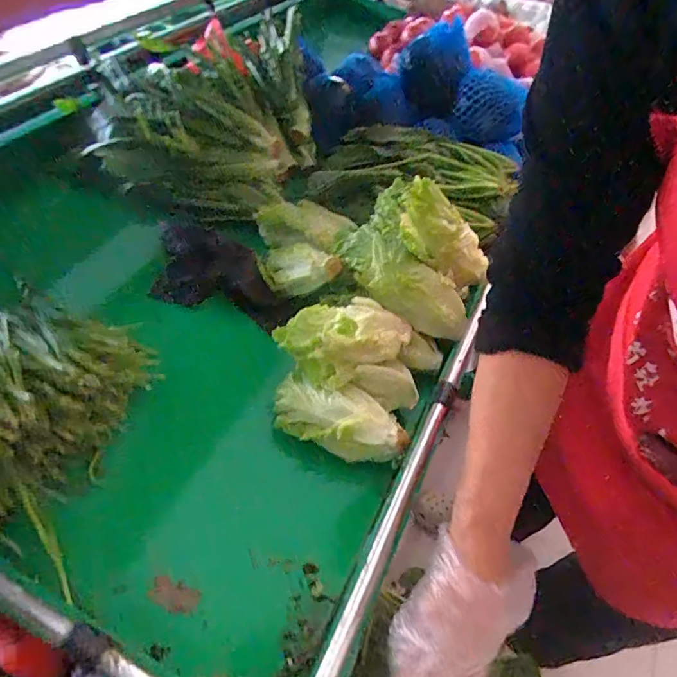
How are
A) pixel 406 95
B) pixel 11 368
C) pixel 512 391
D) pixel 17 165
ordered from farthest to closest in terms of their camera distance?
pixel 406 95 → pixel 17 165 → pixel 11 368 → pixel 512 391

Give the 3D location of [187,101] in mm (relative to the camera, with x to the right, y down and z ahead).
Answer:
(-242, -378, 747)

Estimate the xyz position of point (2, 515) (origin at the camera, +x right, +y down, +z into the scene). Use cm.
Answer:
(-30.7, 16.2, 42.6)

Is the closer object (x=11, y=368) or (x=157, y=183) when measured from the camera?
(x=11, y=368)

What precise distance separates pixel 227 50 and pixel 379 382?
2.184 ft

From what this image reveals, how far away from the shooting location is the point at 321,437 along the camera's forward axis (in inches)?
20.42

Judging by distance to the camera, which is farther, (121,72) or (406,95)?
(406,95)

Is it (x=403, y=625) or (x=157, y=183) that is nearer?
(x=403, y=625)

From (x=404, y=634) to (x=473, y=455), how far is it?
141 mm

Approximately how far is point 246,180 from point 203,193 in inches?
2.88

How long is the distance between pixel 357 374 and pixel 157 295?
0.32 metres

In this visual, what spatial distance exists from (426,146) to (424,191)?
10.81 inches

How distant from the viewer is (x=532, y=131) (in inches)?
12.29

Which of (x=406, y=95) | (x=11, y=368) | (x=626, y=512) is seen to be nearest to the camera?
(x=11, y=368)

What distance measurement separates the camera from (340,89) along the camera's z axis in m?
0.91

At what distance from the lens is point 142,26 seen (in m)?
1.11

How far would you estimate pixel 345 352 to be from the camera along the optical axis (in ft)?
1.70

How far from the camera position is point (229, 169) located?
2.473 ft

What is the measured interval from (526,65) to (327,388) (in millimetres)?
1036

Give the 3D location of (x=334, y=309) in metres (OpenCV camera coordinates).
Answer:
(-0.005, -0.033, 0.546)

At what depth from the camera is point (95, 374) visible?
491 mm

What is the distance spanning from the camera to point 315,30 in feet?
4.86

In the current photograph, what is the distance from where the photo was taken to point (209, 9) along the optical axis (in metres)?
1.24
